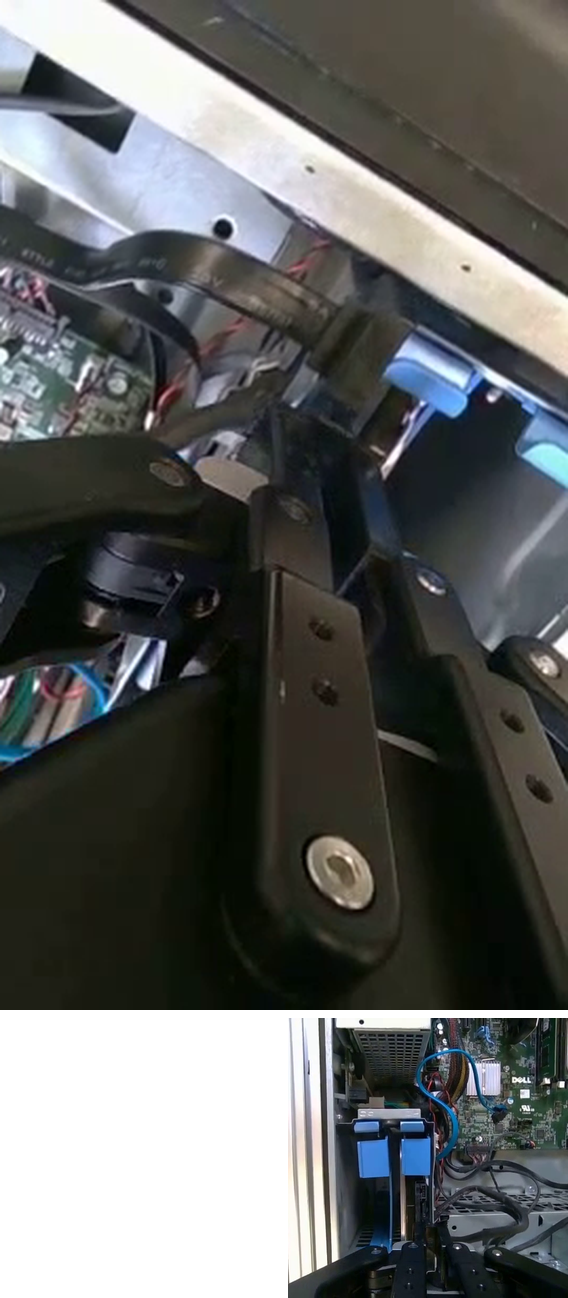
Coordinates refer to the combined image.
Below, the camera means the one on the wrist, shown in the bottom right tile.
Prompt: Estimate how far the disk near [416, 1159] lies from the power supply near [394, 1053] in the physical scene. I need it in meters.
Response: 0.091

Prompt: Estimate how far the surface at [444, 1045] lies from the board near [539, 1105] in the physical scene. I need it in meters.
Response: 0.152

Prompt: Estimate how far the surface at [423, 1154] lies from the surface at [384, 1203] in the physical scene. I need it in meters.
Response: 0.162

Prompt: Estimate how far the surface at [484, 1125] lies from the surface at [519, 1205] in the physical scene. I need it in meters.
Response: 0.112

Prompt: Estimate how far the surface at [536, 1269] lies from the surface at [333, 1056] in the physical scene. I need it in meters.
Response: 0.163

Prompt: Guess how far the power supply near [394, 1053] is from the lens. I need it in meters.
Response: 0.187

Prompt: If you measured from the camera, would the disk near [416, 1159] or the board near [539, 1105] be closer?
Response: disk

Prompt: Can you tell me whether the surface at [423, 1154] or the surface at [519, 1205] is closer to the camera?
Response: surface at [423, 1154]

